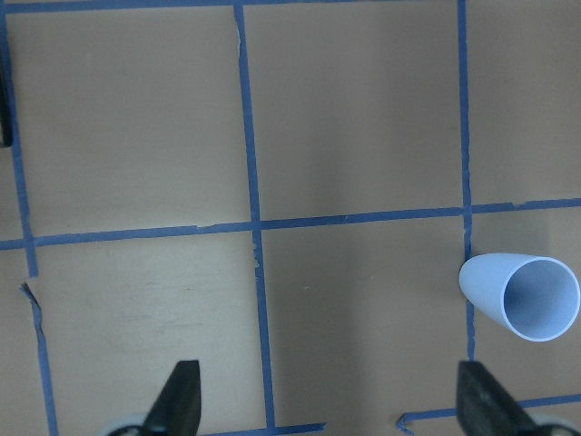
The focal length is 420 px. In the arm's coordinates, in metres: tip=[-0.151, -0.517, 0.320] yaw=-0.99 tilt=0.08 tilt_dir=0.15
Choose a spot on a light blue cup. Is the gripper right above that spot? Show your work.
Light blue cup: at (527, 292)
Spot straight below the gripper: (297, 260)
Offset right in the picture ≈ 0.245 m
Offset up in the picture ≈ -0.038 m
Picture right, in the arm's axes = (cos(yaw), sin(yaw)) = (cos(-0.99), sin(-0.99)) = (0.549, -0.836)
Picture up, in the arm's axes = (-sin(yaw), cos(yaw)) = (0.836, 0.549)
Move = offset right · picture right + offset up · picture up = 0.245 · (0.549, -0.836) + (-0.038) · (0.836, 0.549) = (0.103, -0.226) m
Goal = tip + move = (-0.151, -0.517) + (0.103, -0.226) = (-0.048, -0.743) m
Distance to move = √(0.103² + (-0.226)²) = 0.248 m
Lined up (within 0.02 m)? 0.248 ≥ 0.02, so no
